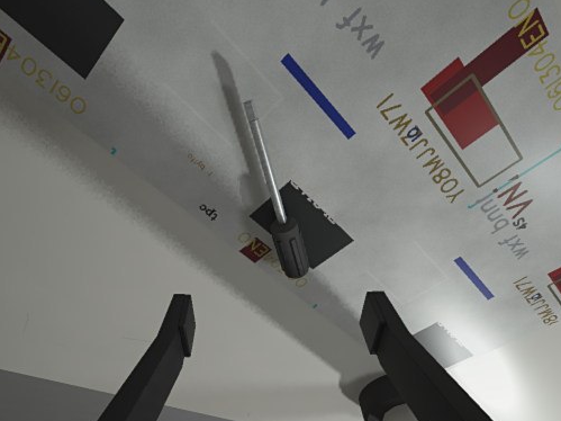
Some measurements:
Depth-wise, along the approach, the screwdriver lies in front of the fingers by 8 cm.
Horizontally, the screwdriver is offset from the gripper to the right.
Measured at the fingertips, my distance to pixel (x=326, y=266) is 12 cm.
